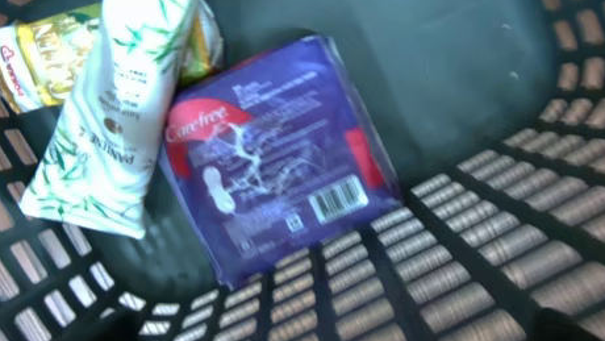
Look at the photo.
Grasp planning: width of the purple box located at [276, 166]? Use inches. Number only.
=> 5
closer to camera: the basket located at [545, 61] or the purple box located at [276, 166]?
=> purple box
